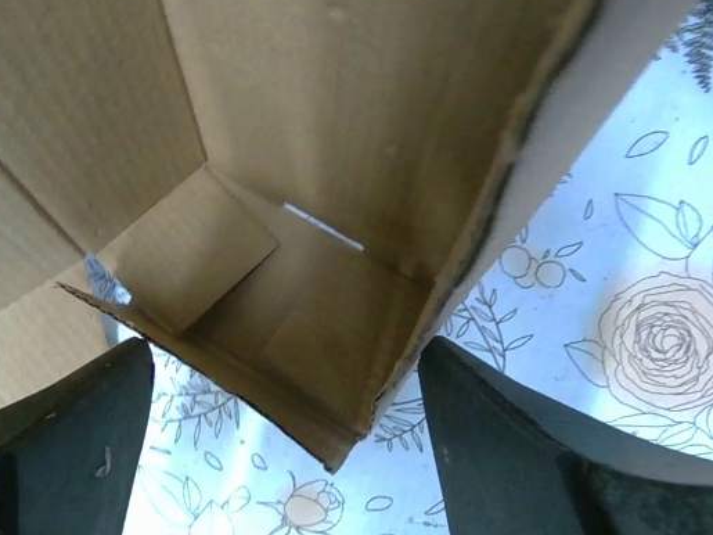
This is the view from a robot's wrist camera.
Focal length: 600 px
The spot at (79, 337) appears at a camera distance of 178 millimetres.
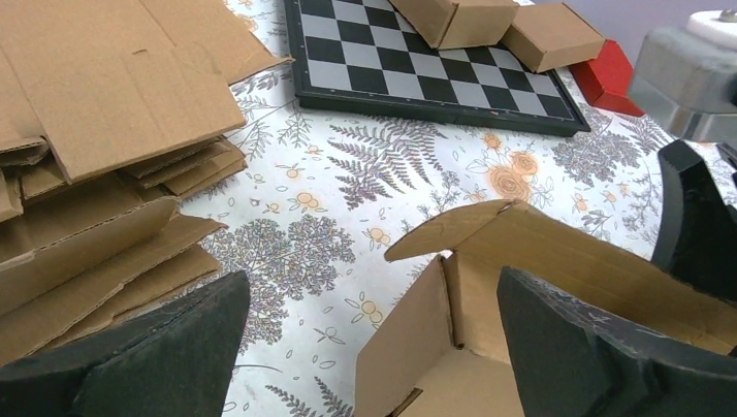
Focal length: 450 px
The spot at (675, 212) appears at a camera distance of 188 millimetres.
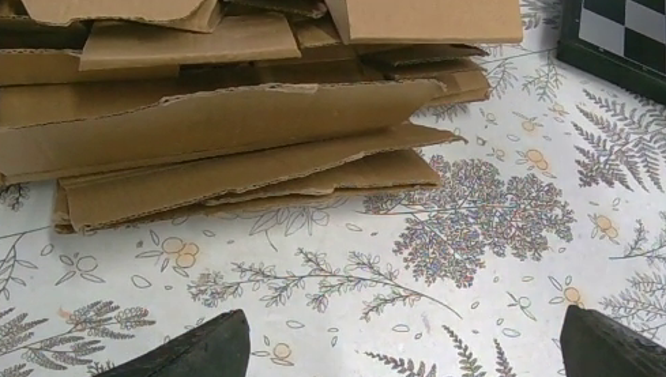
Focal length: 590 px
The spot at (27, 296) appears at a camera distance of 262 millimetres.
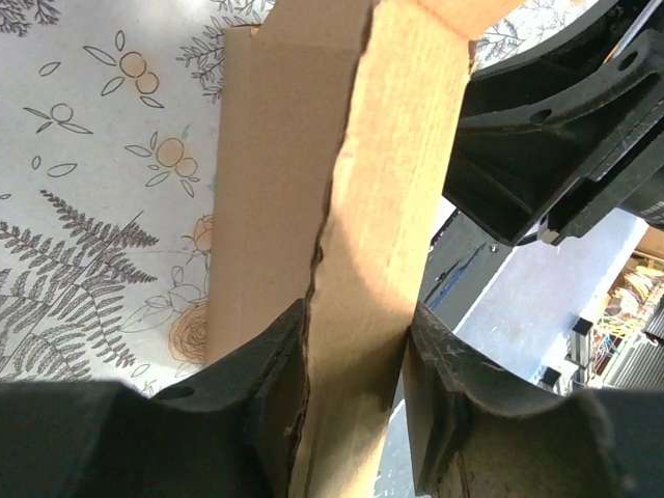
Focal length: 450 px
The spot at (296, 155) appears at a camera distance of 142 millimetres.
